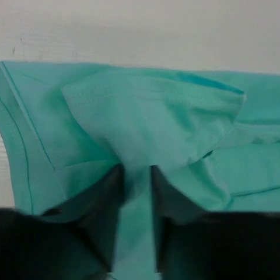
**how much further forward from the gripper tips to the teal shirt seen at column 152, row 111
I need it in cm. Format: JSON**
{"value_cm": 5.3}

